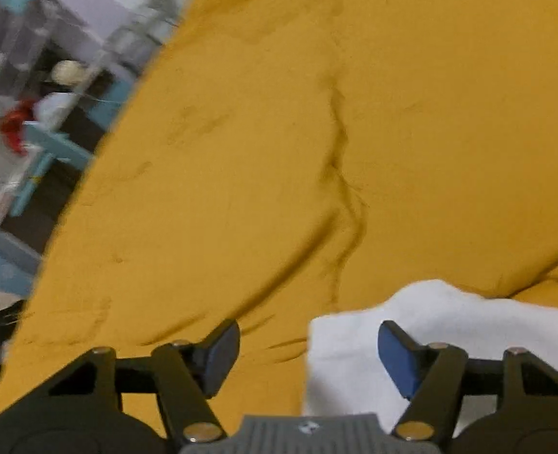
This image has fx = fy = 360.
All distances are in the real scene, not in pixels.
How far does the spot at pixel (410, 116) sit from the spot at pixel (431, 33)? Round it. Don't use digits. Twelve centimetres.
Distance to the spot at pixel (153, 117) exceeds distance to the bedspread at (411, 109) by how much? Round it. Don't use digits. Fifty-five centimetres.
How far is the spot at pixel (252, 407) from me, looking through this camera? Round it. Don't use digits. Twenty centimetres.
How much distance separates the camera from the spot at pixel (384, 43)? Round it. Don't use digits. Thirty-three centimetres.
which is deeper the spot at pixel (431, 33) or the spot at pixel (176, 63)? The spot at pixel (176, 63).
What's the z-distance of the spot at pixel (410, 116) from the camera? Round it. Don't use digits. Twenty-five centimetres.
